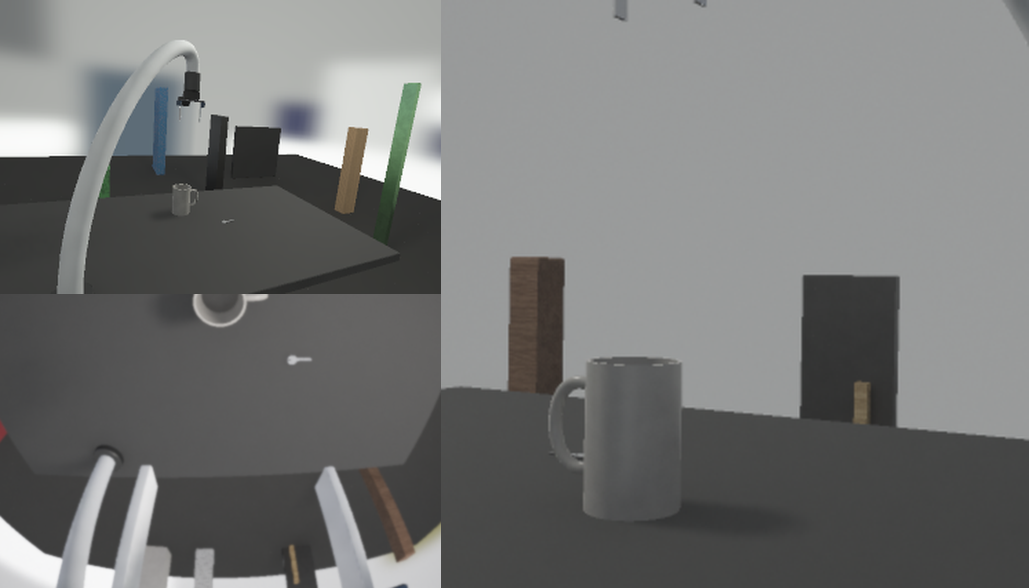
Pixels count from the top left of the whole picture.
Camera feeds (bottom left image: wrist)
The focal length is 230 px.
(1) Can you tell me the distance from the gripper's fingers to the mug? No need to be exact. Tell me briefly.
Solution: My estimate: 36 centimetres.
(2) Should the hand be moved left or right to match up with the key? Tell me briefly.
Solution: From what I can see, right.
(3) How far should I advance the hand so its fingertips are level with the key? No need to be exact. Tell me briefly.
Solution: 36 centimetres in the pointing direction.
